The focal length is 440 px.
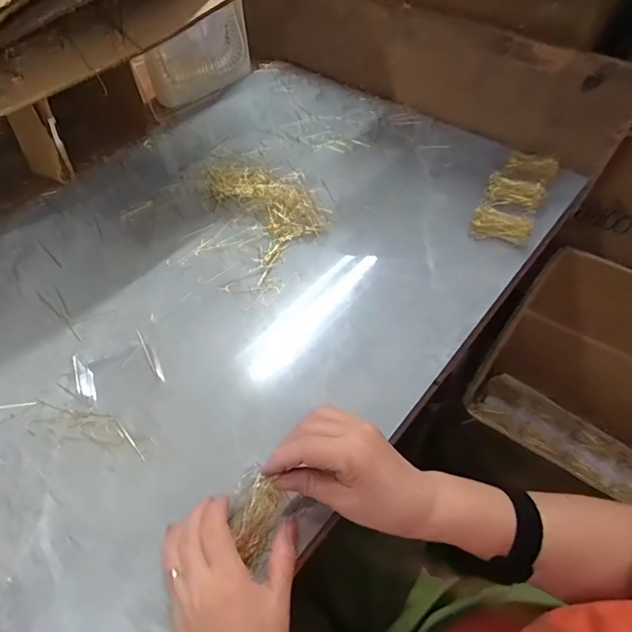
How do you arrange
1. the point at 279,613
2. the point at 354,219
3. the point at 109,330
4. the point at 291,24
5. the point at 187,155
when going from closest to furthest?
the point at 279,613 → the point at 109,330 → the point at 354,219 → the point at 187,155 → the point at 291,24

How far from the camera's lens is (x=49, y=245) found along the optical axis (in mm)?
584

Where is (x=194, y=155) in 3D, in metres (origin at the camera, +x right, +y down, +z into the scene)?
(-0.205, -0.272, 0.743)

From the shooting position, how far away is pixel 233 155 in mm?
700

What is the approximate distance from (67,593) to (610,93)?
79.0 cm

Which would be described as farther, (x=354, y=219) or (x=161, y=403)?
(x=354, y=219)

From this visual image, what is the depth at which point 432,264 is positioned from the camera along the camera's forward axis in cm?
55.2

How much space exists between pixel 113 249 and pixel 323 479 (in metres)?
0.423

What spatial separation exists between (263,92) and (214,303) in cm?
50.3

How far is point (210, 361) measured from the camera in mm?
470

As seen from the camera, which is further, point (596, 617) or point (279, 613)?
point (279, 613)

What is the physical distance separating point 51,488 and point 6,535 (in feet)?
0.156

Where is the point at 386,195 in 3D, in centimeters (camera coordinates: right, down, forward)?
(9.8, -16.9, 62.5)

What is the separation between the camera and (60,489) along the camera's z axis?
0.390 metres

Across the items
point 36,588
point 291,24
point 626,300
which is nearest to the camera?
point 36,588

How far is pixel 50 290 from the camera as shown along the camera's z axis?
53.1 cm

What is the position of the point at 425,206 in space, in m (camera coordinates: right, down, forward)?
(0.149, -0.150, 0.609)

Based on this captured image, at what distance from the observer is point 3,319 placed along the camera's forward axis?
1.663 ft

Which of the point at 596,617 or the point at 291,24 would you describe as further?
the point at 291,24

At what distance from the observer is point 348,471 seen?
311 mm

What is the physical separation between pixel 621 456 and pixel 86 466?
912 mm

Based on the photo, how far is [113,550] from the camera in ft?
1.191

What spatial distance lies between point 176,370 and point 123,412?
6.6 centimetres
